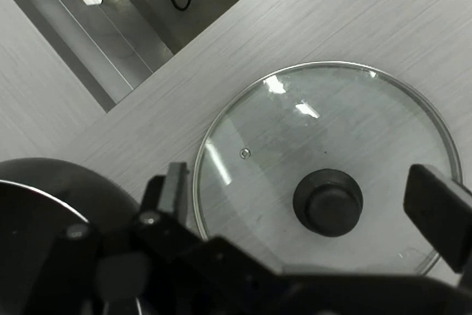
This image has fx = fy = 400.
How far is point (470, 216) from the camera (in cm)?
12.4
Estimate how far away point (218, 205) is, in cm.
40.7
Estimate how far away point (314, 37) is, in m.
0.367
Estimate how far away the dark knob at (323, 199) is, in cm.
33.0
